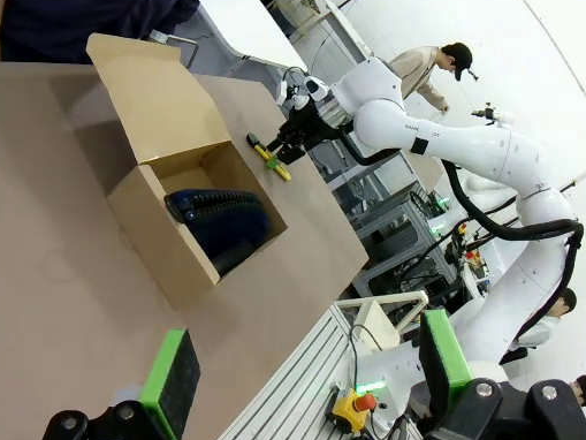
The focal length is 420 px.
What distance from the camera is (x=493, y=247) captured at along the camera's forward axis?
2696mm

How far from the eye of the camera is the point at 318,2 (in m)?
4.03

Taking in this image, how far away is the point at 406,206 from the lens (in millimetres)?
2578

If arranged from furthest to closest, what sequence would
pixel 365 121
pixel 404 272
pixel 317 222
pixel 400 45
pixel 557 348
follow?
pixel 400 45 → pixel 557 348 → pixel 404 272 → pixel 317 222 → pixel 365 121

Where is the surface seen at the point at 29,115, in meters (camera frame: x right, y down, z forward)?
(-0.360, -0.139, 0.478)

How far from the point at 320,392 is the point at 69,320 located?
649mm

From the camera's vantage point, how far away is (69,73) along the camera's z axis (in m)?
0.57

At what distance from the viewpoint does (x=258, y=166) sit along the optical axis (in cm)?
91.5

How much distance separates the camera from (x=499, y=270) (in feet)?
8.29

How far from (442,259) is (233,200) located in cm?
212.6

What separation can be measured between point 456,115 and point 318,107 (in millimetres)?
3494

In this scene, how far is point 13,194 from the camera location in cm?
41.7

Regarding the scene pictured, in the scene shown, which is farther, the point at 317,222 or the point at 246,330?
the point at 317,222

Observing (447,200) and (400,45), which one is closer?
(447,200)

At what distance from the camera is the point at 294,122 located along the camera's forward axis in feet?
2.95

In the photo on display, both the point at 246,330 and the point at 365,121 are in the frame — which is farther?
the point at 365,121

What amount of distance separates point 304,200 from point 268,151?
6.00 inches

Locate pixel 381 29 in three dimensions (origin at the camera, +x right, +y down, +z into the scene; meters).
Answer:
(0.909, -1.961, 3.935)

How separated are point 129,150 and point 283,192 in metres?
0.41

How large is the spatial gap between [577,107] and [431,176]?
215.4cm

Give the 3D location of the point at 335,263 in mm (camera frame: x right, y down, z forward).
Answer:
(100, 102, 981)

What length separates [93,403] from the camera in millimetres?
384

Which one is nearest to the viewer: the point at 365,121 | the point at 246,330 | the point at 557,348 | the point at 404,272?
the point at 246,330
